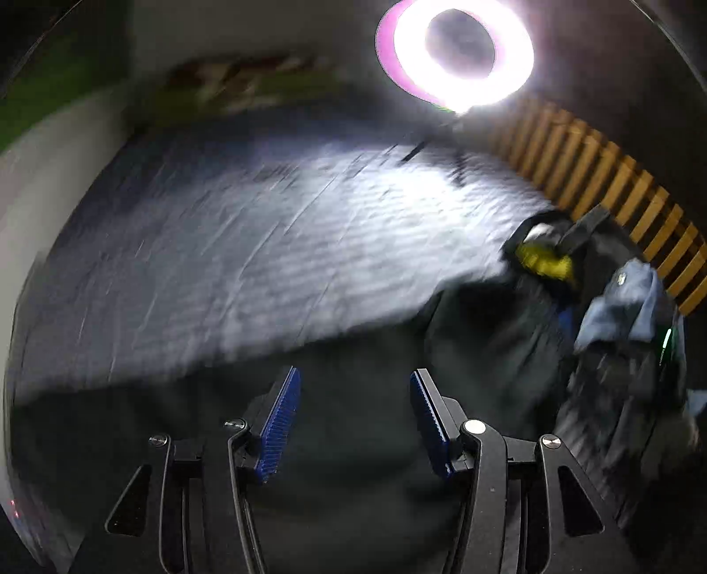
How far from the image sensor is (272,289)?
37.6 cm

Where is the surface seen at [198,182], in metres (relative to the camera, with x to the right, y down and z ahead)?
(-0.379, -0.285, 0.543)

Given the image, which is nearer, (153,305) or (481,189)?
(153,305)

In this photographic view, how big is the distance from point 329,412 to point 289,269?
0.217m

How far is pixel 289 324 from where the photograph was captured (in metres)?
0.344

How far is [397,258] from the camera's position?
1.392ft

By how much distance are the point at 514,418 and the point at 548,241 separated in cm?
31.2

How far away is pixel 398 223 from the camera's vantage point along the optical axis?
1.564 ft

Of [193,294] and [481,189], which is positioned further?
[481,189]

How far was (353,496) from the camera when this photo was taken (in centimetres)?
22.8

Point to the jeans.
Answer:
[618,304]

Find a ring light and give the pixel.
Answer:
[459,53]

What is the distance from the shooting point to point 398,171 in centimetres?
59.6

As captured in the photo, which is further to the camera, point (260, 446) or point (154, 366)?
point (154, 366)

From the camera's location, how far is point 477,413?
28.0 cm

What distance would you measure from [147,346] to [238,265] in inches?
7.58

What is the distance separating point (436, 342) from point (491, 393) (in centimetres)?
9.8

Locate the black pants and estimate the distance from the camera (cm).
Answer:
[353,485], 23.4 cm

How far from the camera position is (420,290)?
39.0cm

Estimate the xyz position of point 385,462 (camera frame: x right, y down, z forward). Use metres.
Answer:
(0.035, 0.174, 0.250)
